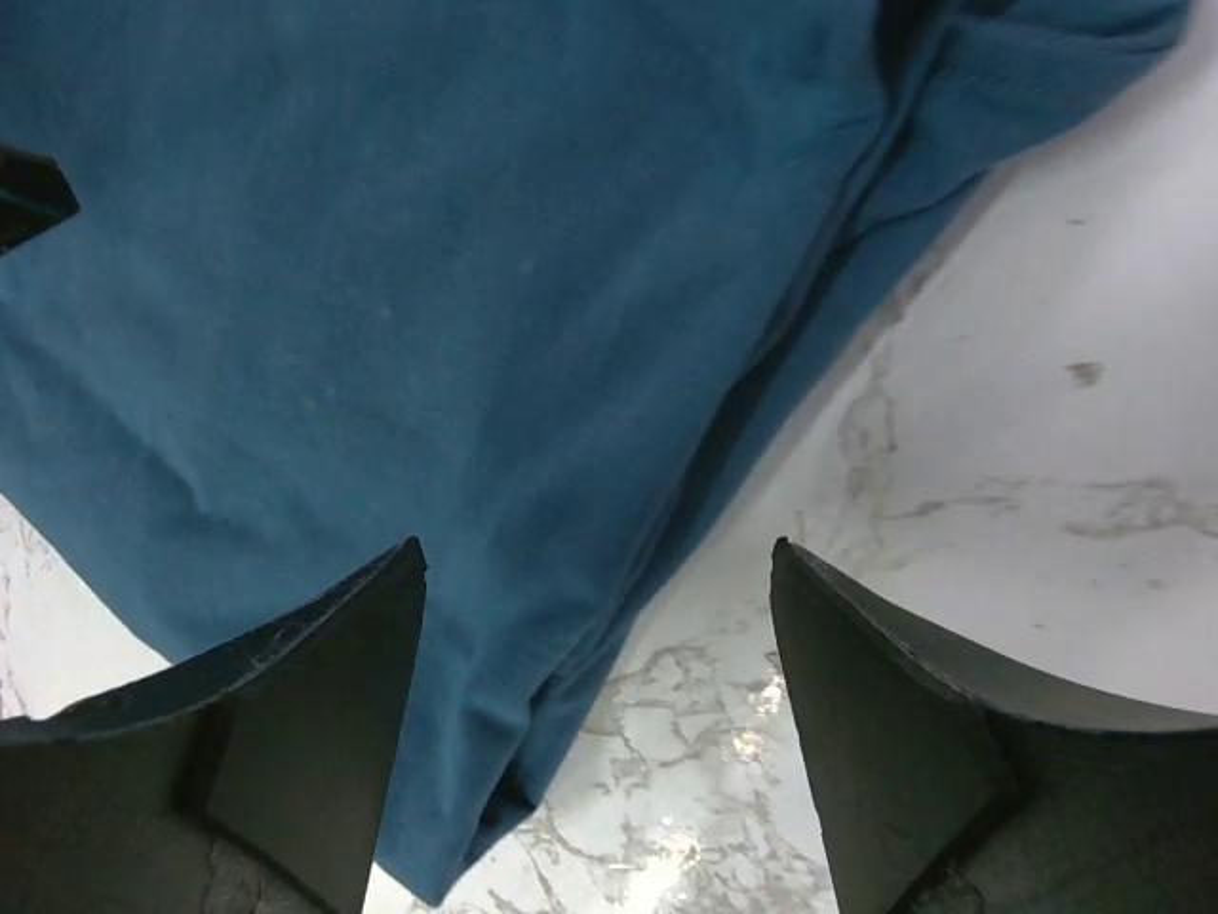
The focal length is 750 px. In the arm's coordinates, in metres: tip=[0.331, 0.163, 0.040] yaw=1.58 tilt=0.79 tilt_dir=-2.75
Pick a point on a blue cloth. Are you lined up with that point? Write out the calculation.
Blue cloth: at (484, 277)
Where the gripper would land if lowered straight down: (597, 561)
Gap right in the image ≈ -0.023 m
Gap up in the image ≈ 0.056 m
Image right, in the arm's axes = (cos(yaw), sin(yaw)) = (cos(1.58), sin(1.58)) = (-0.009, 1.000)
Image up, in the arm's axes = (-sin(yaw), cos(yaw)) = (-1.000, -0.009)
Move = gap right × image right + gap up × image up = -0.023 × (-0.009, 1.000) + 0.056 × (-1.000, -0.009) = (-0.056, -0.024) m
New position = tip + move = (0.331, 0.163) + (-0.056, -0.024) = (0.275, 0.139) m
Length of the move = √((-0.056)² + (-0.024)²) = 0.061 m
Lined up (within 0.02 m)? 0.061 ≥ 0.02, so no
